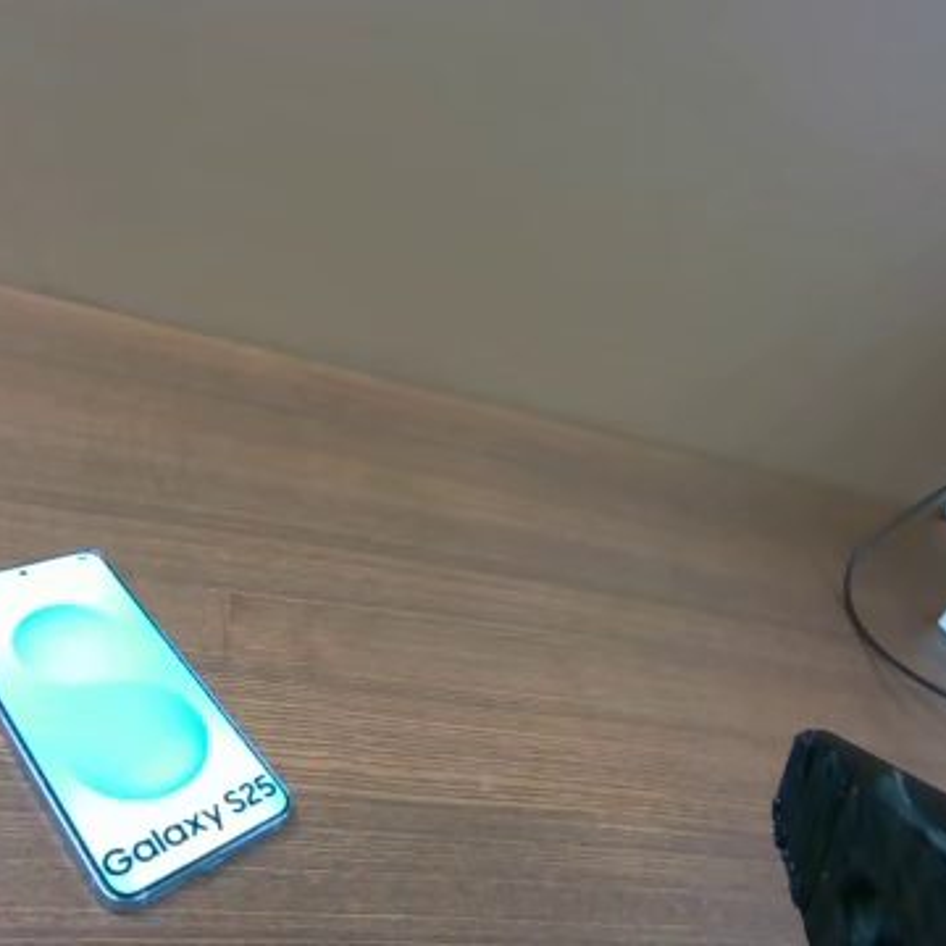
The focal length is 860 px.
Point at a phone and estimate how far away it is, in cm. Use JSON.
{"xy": [164, 789], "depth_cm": 27.8}
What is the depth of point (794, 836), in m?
0.093
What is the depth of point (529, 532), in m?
0.523
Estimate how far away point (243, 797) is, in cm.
28.5
